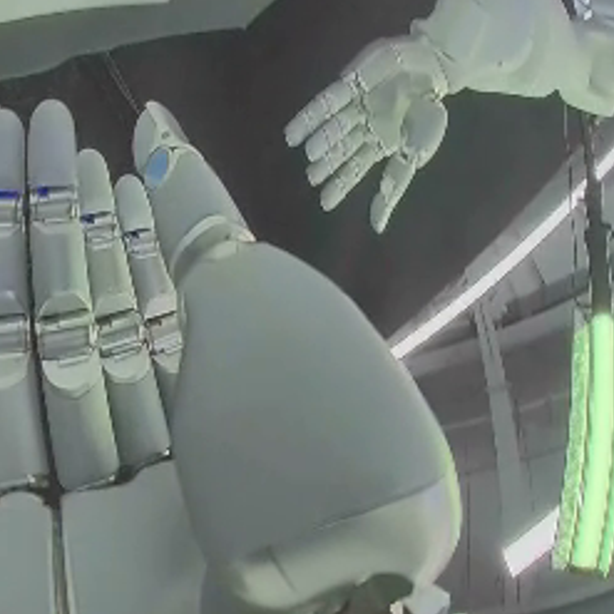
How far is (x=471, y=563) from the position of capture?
8.216 feet

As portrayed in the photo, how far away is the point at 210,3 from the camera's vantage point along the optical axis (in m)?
0.302

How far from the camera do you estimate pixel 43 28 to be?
0.130 metres

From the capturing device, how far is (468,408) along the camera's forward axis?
284.3 cm

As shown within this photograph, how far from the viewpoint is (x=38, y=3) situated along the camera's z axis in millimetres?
110

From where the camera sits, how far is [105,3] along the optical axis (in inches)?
6.47

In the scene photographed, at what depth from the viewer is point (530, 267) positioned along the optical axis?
10.053ft

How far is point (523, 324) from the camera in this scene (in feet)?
9.479
